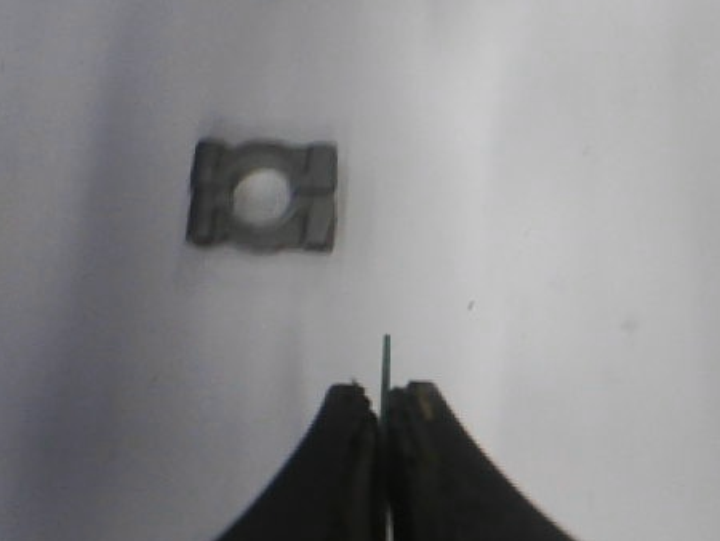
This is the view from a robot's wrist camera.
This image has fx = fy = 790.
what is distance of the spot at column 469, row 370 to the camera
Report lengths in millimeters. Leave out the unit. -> 284
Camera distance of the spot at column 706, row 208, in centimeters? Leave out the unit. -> 30.1
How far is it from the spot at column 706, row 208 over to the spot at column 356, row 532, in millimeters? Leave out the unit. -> 266
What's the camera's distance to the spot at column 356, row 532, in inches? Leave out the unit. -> 3.0
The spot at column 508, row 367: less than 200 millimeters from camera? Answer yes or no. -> No.
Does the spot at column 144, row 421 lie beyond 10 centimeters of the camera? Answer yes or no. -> Yes.
